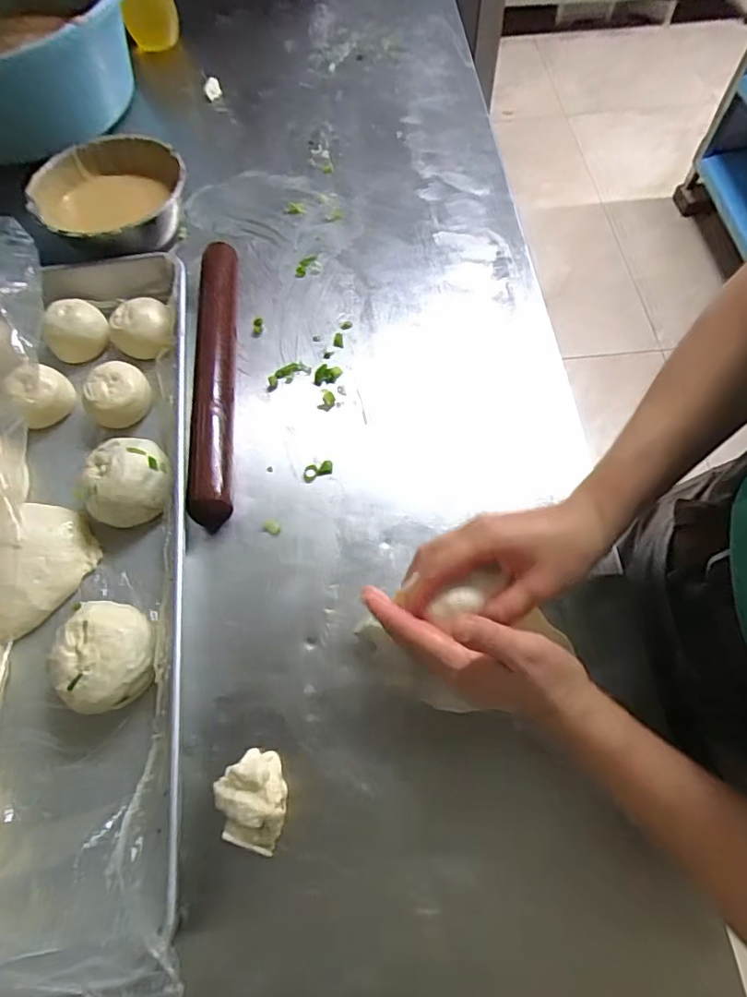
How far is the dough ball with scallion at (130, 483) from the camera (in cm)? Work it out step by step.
Edges: (124, 437), (124, 528)
Real size ~ 8.0 cm
Size in pixels = 528 - 437 = 91 px
Focal length ~ 530 px
Depth = focal length * real size / size in pixels = 530 * 8.0 / 91 = 46.6 cm
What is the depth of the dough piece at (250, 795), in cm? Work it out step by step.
Edges: (256, 747), (256, 853)
Real size ~ 7.4 cm
Size in pixels = 853 - 747 = 106 px
Depth = focal length * real size / size in pixels = 530 * 7.4 / 106 = 37.0 cm
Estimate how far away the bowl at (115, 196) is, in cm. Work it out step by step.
Edges: (24, 194), (183, 194)
Real size ~ 18.4 cm
Size in pixels = 183 - 24 = 159 px
Depth = focal length * real size / size in pixels = 530 * 18.4 / 159 = 61.3 cm
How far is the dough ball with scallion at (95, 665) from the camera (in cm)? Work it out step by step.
Edges: (101, 600), (101, 714)
Real size ~ 8.6 cm
Size in pixels = 714 - 600 = 114 px
Depth = focal length * real size / size in pixels = 530 * 8.6 / 114 = 40.0 cm
